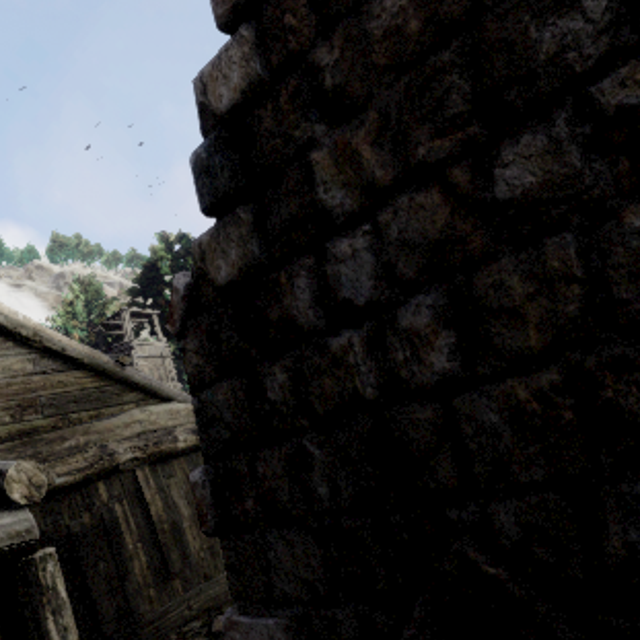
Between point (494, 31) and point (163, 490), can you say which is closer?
point (494, 31)

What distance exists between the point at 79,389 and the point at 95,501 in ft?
5.35

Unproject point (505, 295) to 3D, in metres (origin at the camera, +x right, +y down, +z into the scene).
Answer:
(0.67, -0.09, 2.30)

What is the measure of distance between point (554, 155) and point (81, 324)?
55529 millimetres

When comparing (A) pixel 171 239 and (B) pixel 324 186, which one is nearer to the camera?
(B) pixel 324 186

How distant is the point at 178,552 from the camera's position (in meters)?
10.0

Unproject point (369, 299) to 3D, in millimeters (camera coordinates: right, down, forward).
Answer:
(226, -84, 2845)

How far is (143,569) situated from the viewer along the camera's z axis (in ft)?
31.7

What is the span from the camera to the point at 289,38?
321cm

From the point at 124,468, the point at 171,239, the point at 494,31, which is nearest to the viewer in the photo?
the point at 494,31

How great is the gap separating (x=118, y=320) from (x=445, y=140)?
4447cm

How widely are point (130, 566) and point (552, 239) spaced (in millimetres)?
8968

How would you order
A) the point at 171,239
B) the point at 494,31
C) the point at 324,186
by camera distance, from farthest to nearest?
the point at 171,239
the point at 324,186
the point at 494,31

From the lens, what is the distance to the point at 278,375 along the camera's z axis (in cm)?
337

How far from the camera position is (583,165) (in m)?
2.06

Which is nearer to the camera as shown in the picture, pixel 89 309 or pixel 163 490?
pixel 163 490

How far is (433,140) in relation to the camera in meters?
2.54

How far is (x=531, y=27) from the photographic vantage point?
2.20m

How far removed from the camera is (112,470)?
977 cm

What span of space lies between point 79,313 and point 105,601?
4912 cm

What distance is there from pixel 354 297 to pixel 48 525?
767 centimetres

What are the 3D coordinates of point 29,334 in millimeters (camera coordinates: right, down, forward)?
(-3903, 226, 9491)

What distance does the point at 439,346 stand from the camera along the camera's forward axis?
255cm
